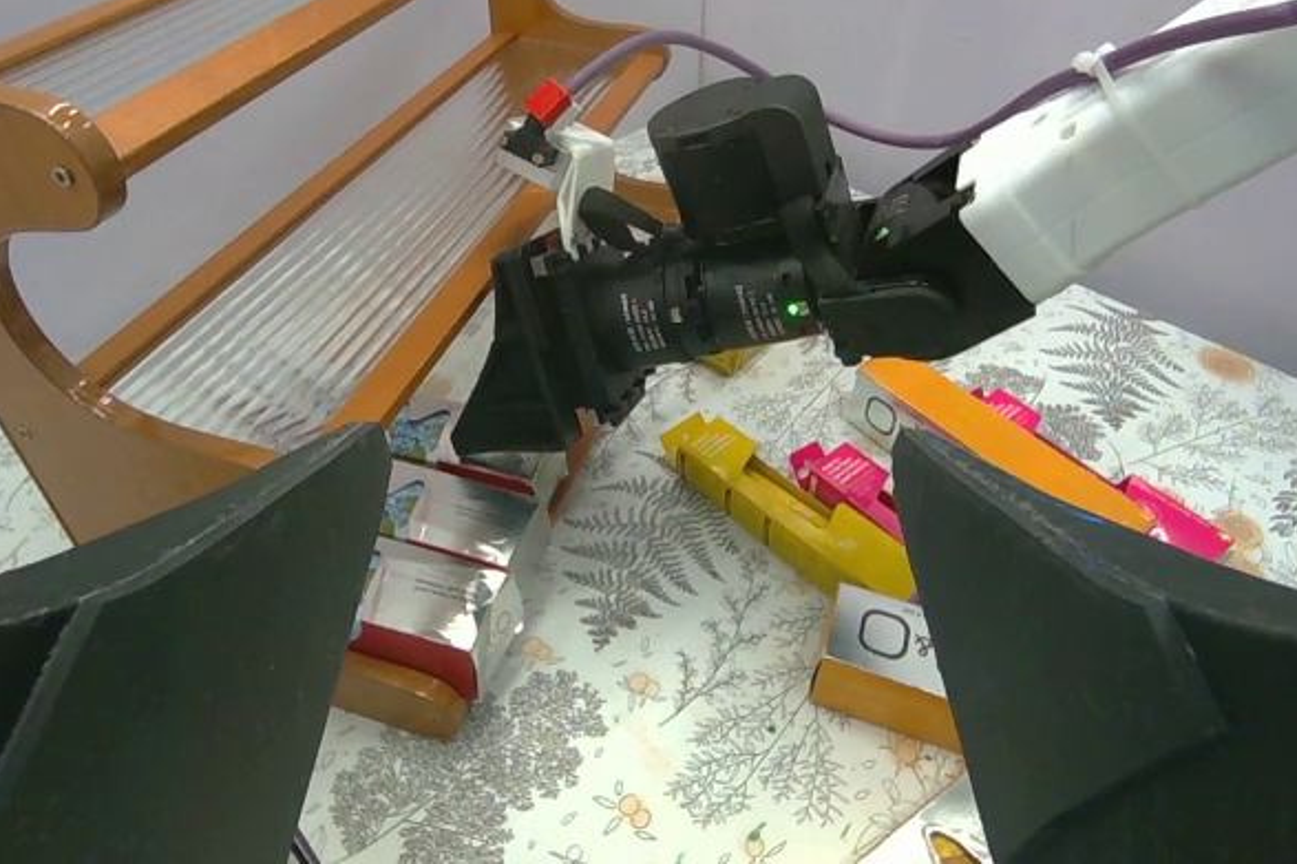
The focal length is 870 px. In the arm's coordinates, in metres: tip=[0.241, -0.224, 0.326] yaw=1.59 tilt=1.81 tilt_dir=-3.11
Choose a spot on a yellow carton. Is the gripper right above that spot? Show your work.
Yellow carton: at (836, 544)
Where the gripper would land: below the image
Error right in the image ≈ 0.115 m
Error up in the image ≈ 0.203 m
Image right, in the arm's axes = (cos(yaw), sin(yaw)) = (cos(1.59), sin(1.59)) = (-0.019, 1.000)
Image up, in the arm's axes = (-sin(yaw), cos(yaw)) = (-1.000, -0.019)
Move = error right × image right + error up × image up = 0.115 × (-0.019, 1.000) + 0.203 × (-1.000, -0.019) = (-0.205, 0.111) m
Goal = tip + move = (0.241, -0.224) + (-0.205, 0.111) = (0.036, -0.113) m
Distance to move = √((-0.205)² + 0.111²) = 0.233 m
Lined up (within 0.02 m)? 0.233 ≥ 0.02, so no
